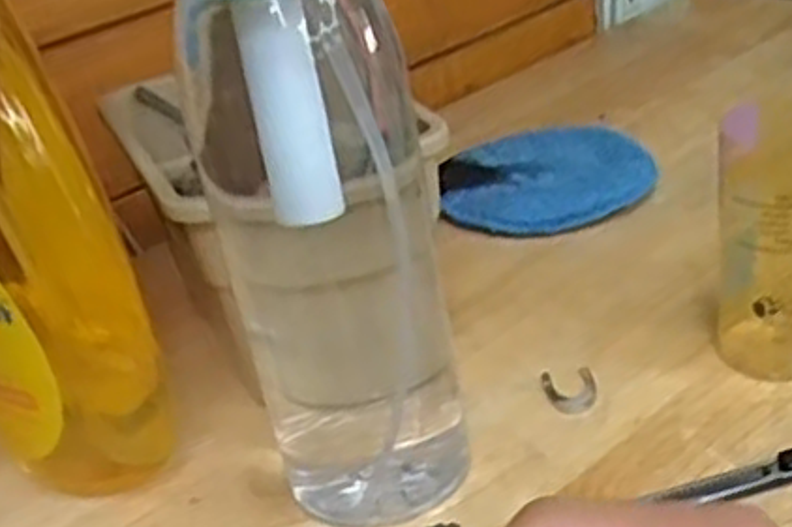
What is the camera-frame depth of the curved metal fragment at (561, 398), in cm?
43.6
